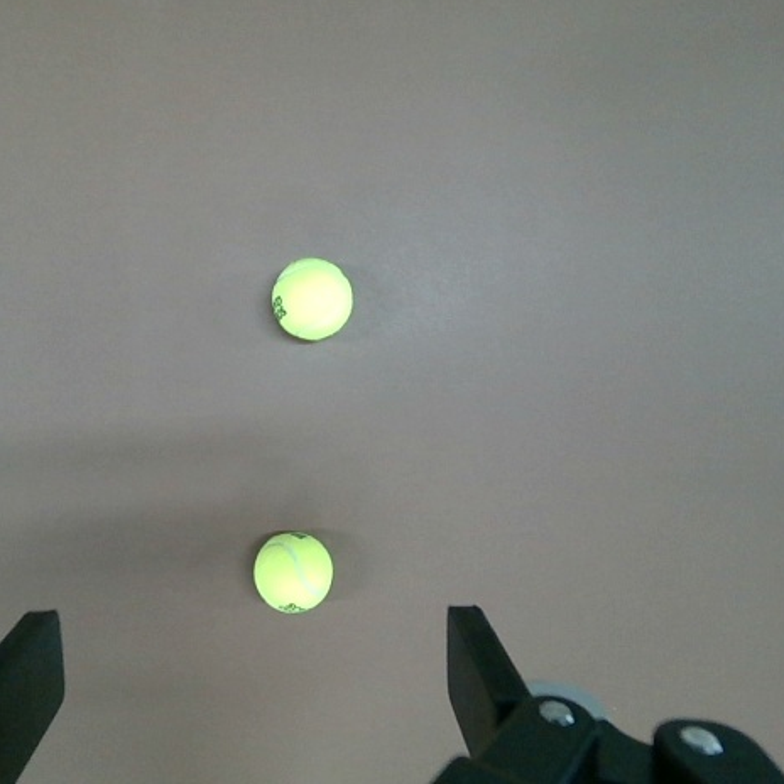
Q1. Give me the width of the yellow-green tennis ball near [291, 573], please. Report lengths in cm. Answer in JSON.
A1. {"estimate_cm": 6.5}

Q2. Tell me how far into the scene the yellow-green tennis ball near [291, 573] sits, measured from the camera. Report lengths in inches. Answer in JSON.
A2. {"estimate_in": 21.1}

